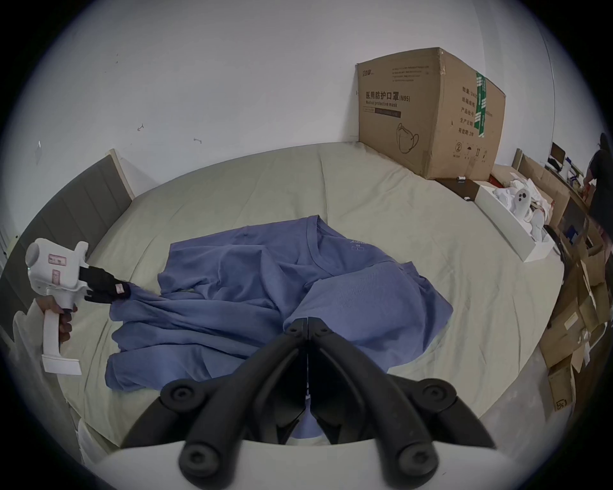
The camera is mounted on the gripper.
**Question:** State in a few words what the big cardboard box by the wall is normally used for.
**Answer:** Packing and shipping goods

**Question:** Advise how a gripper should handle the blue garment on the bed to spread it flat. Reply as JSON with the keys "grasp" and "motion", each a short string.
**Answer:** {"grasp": "pinch the fabric at an edge or corner", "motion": "lift slightly and pull outward gently to smooth the wrinkles"}

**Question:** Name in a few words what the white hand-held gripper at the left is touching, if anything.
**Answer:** The blue garment

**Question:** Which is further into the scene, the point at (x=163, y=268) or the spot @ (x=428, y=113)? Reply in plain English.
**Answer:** The spot @ (x=428, y=113) is more distant.

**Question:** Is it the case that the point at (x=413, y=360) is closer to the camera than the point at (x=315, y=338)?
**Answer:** no

